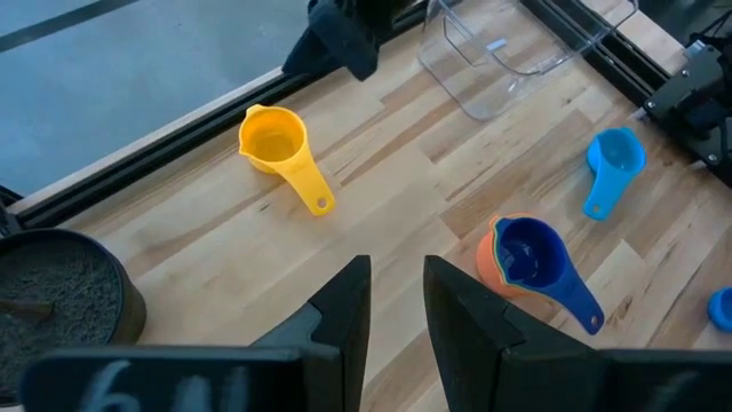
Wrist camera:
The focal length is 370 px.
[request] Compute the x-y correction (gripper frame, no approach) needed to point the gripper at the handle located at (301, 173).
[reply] 3.2 inches left / 1.7 inches down
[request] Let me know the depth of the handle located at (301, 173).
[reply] Roughly 15.5 inches
